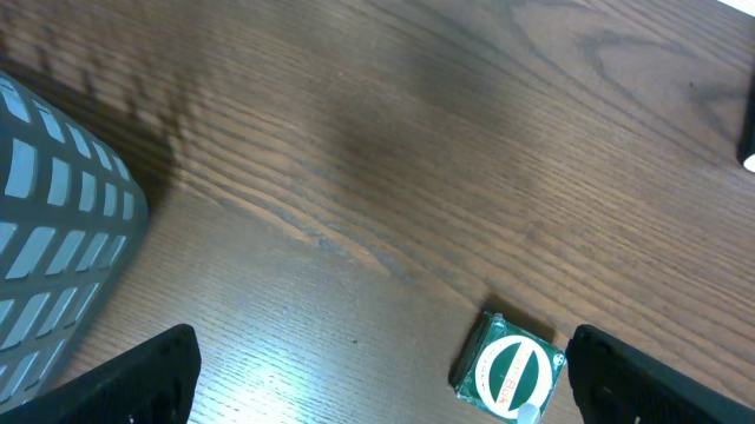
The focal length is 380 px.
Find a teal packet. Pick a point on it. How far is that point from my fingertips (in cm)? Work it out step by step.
Where the fingertips would meet: pixel (376, 347), depth: about 9.5 cm
Teal packet: pixel (504, 376), depth: about 26.6 cm
Forward = object depth - fingertip depth = 26.6 - 9.5 = 17.1 cm
Right of the fingertips: about 8.7 cm
Down from the fingertips: about 8.1 cm
Total distance = sqrt(forward^2 + right^2 + down^2) = sqrt(17.1^2 + 8.7^2 + 8.1^2) = 20.8 cm
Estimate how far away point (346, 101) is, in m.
0.31
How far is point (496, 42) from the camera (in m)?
0.33
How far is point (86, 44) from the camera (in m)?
0.30
